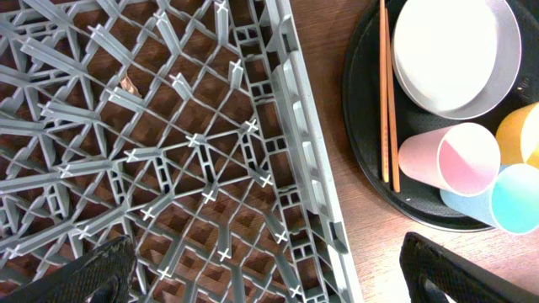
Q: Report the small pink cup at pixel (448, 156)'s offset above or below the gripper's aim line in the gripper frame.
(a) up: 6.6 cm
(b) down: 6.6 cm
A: b
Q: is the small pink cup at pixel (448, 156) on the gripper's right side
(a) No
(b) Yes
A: b
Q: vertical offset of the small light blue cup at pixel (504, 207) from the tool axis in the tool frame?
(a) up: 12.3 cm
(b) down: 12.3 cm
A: b
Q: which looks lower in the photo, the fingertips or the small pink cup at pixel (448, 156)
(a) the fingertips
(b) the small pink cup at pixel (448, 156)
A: a
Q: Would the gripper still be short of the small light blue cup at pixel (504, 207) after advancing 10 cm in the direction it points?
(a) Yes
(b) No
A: a
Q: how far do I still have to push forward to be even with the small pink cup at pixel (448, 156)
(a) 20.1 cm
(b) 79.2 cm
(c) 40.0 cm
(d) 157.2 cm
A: a
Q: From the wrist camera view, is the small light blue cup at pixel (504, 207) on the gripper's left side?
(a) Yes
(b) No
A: b
